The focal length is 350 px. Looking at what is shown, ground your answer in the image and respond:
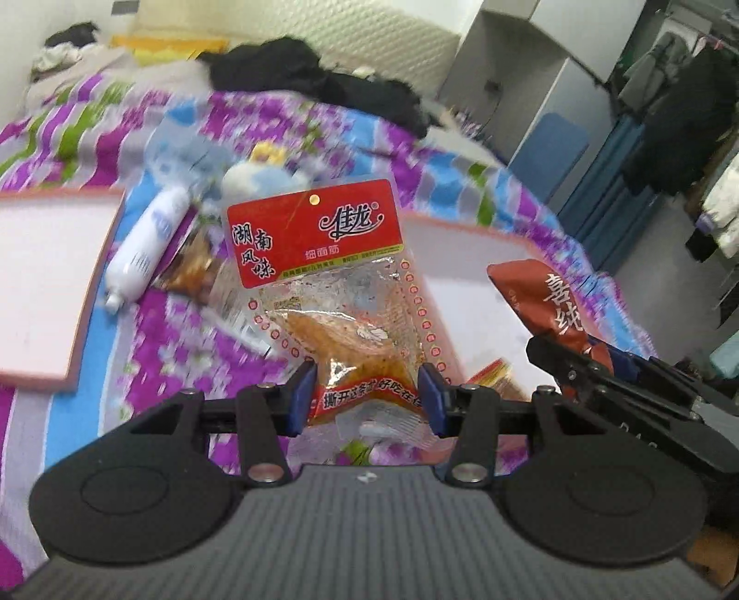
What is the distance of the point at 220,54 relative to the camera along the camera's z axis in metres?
0.770

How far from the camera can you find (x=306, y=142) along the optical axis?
0.636m

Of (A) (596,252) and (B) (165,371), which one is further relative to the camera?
(A) (596,252)

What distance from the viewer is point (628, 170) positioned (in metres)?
1.149

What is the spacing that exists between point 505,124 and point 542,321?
2.150m

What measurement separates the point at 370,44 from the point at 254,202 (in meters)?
1.898

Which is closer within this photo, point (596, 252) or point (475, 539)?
point (475, 539)

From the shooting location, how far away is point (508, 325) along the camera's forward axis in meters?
0.588

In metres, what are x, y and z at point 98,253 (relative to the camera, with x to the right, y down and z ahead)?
(-0.346, -0.047, 0.340)

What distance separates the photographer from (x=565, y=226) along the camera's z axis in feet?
7.499

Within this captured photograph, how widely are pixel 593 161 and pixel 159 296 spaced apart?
266.4 cm

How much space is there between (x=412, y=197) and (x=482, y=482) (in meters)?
0.764

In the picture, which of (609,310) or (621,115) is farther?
(621,115)

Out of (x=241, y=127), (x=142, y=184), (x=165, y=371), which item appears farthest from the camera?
(x=241, y=127)

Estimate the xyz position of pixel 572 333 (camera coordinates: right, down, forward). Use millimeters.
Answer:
(118, 25, 175)

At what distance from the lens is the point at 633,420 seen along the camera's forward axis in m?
0.105

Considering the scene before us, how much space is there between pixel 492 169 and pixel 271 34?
140.0 cm

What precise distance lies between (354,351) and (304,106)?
69.3cm

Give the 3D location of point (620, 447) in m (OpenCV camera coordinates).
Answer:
(0.058, 0.036, 0.058)

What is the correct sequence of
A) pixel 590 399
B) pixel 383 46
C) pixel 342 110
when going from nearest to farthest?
pixel 590 399, pixel 342 110, pixel 383 46

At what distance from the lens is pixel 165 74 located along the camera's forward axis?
2.413ft

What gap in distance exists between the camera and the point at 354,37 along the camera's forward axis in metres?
1.504

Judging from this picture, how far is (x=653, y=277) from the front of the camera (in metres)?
1.749
